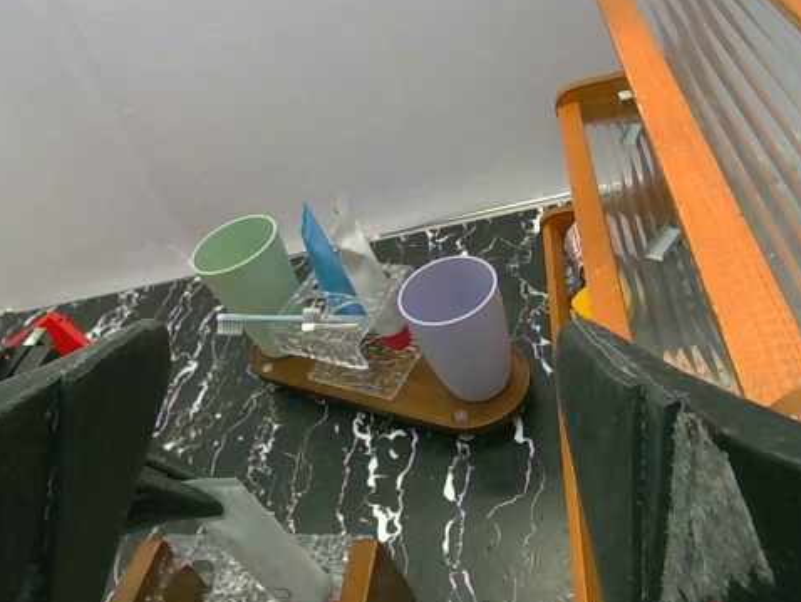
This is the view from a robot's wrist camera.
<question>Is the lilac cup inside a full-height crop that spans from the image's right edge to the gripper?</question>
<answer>yes</answer>
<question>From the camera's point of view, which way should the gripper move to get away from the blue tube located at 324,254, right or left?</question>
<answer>right</answer>
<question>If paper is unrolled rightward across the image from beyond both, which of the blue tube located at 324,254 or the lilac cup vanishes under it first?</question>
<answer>the blue tube</answer>
